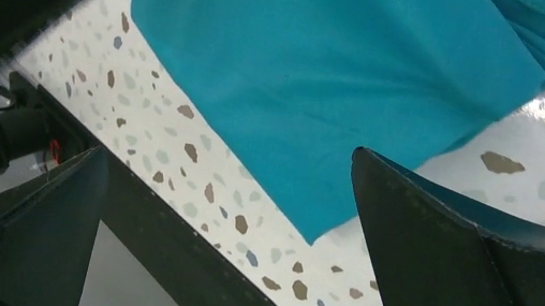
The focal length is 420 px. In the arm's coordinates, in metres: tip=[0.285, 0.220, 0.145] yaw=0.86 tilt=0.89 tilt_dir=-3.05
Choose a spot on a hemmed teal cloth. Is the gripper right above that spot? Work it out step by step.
Hemmed teal cloth: pixel (313, 16)
Spot straight below the gripper: (360, 96)
Offset right in the picture ≈ -0.031 m
Offset up in the picture ≈ 0.039 m
Picture right, in the arm's axes = (cos(yaw), sin(yaw)) = (cos(0.86), sin(0.86)) = (0.652, 0.758)
Picture up, in the arm's axes = (-sin(yaw), cos(yaw)) = (-0.758, 0.652)
Move = offset right * picture right + offset up * picture up = -0.031 * (0.652, 0.758) + 0.039 * (-0.758, 0.652) = (-0.050, 0.002) m
New position = tip + move = (0.285, 0.220) + (-0.050, 0.002) = (0.235, 0.222) m
Distance to move = sqrt((-0.050)^2 + 0.002^2) = 0.050 m
Lined up (within 0.02 m)? 0.050 >= 0.02, so no
